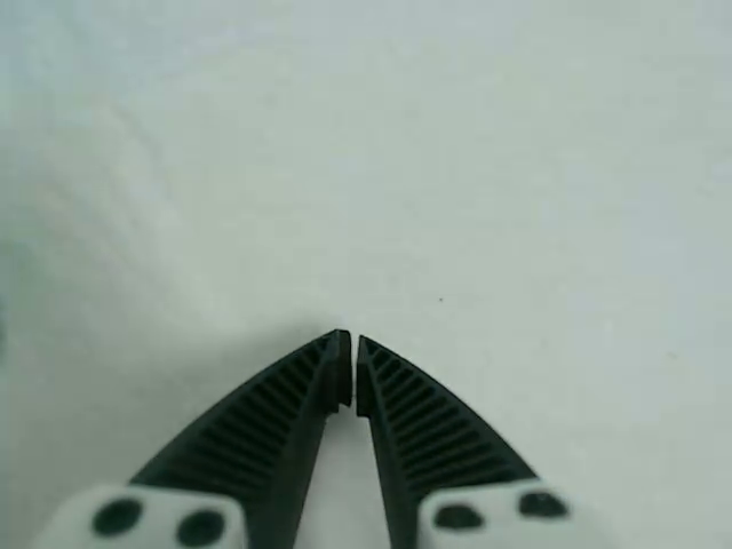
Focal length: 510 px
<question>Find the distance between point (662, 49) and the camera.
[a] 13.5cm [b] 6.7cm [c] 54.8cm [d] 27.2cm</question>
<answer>a</answer>
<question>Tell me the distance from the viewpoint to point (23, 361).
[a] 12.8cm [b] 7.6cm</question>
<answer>a</answer>
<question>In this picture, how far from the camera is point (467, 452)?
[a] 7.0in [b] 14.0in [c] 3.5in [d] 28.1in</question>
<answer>c</answer>
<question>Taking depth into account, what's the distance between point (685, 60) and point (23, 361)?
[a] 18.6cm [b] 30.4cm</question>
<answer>a</answer>
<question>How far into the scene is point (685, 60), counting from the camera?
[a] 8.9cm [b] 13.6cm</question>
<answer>b</answer>
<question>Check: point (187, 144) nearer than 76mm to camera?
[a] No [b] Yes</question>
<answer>a</answer>
